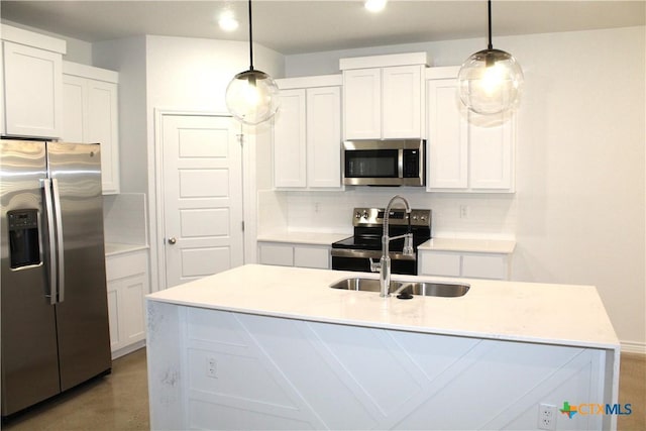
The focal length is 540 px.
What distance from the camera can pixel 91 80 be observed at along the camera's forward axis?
4.33m

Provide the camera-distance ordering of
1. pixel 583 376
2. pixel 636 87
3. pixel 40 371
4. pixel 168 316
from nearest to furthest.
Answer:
pixel 583 376, pixel 168 316, pixel 40 371, pixel 636 87

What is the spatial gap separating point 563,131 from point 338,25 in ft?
6.71

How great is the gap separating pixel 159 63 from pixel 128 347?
236 cm

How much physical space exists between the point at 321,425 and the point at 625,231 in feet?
10.3

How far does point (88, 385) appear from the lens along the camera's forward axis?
383 cm

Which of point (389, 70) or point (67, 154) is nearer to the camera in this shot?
point (67, 154)

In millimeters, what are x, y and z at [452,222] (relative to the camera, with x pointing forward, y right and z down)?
(4816, 1152, 63)

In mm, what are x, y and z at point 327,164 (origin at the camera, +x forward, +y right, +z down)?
(4914, 41, -467)

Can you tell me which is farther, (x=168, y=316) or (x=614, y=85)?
(x=614, y=85)

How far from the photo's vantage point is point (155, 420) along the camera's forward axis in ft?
9.30

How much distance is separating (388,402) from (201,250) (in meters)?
2.67

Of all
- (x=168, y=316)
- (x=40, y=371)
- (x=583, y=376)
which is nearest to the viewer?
(x=583, y=376)

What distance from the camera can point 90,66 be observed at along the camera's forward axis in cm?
454

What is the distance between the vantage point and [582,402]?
220 cm

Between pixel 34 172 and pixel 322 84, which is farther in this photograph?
pixel 322 84

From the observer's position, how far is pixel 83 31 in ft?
14.3

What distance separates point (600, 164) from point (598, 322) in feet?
8.71

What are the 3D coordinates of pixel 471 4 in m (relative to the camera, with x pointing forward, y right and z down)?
(3.74, 1.03, -1.46)

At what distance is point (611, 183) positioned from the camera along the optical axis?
4395 mm

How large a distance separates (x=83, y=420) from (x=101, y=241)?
46.4 inches

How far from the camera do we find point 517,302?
2516mm

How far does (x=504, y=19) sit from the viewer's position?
4078 millimetres
